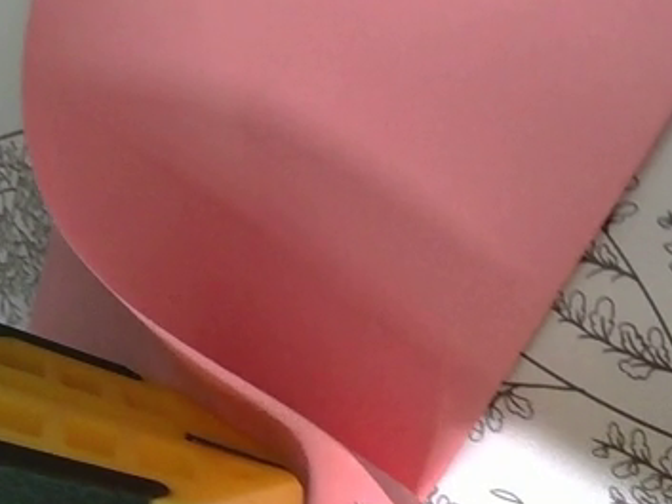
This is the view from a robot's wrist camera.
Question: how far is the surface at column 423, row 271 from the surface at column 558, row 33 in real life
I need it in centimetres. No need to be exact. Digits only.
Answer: 4

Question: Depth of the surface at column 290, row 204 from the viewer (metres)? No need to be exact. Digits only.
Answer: 0.12

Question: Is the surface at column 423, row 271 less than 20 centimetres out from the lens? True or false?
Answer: true

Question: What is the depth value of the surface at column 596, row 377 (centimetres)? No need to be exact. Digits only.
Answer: 10

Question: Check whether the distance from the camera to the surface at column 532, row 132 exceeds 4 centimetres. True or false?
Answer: true

